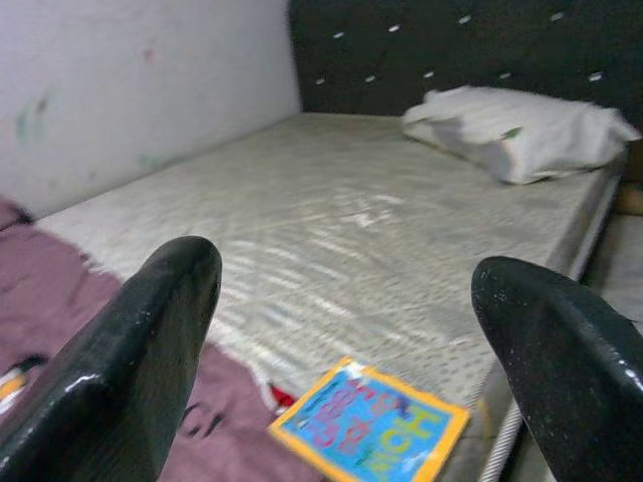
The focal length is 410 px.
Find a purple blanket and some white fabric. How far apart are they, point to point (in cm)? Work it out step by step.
Purple blanket: pixel (52, 293), depth ~ 75.0 cm
White fabric: pixel (527, 138), depth ~ 95.1 cm
Offset across the image ~ 103.1 cm
Depth offset = 95.1 - 75.0 = 20.1 cm
Distance = sqrt(offset across the image**2 + depth offset**2) = sqrt(103.1**2 + 20.1**2) = 105.0 cm
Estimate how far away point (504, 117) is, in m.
1.016
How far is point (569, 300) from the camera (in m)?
0.071
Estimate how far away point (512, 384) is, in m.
0.088
